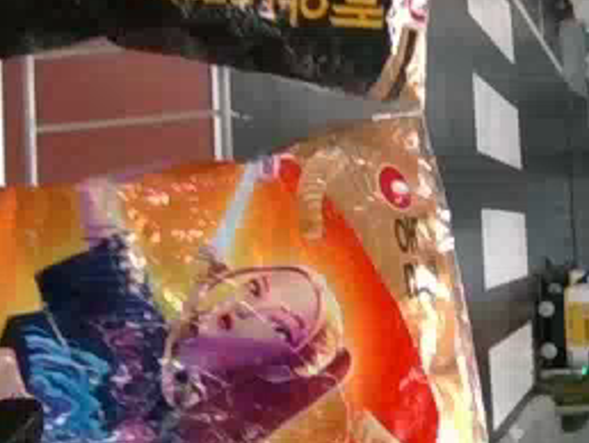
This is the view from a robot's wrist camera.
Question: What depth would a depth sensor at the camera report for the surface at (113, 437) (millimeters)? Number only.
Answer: 248

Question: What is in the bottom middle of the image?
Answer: A shiny package with a printed character

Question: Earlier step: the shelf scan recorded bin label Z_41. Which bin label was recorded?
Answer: The recorded bin label was Z_41.

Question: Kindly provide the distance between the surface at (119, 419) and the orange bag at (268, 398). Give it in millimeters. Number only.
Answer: 40

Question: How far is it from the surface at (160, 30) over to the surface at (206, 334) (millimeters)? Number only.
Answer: 87

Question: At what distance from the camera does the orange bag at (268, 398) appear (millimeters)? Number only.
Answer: 253

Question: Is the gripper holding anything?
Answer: It isn't clear from this view whether the gripper is holding anything.

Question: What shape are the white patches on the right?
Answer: Roughly rectangular

